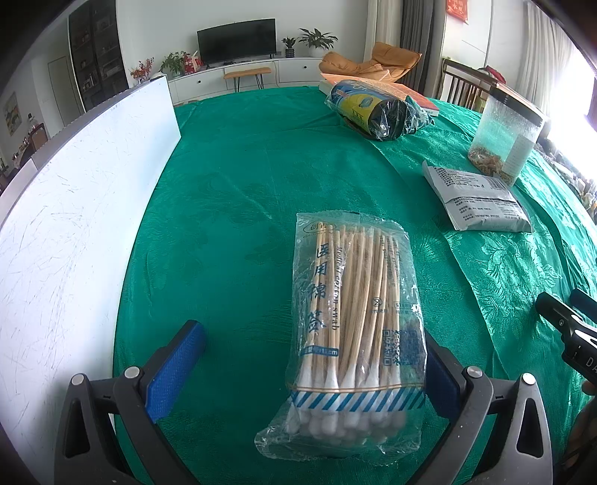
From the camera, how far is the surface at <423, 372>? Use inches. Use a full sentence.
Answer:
Looking through the camera, the surface at <423, 372> is about 2.9 in away.
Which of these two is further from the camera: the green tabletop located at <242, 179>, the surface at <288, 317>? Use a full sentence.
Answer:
Of the green tabletop located at <242, 179> and the surface at <288, 317>, the camera is farther from the green tabletop located at <242, 179>.
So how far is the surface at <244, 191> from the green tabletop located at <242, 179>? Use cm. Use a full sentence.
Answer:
The real-world distance between the surface at <244, 191> and the green tabletop located at <242, 179> is approximately 1.9 cm.
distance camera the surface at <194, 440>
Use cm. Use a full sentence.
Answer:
Seen from the camera, the surface at <194, 440> lies at a depth of 7.8 cm.
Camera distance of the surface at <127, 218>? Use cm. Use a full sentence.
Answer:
From where the picture was taken, the surface at <127, 218> is about 14.5 cm away.
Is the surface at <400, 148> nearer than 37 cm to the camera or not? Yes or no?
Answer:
Yes
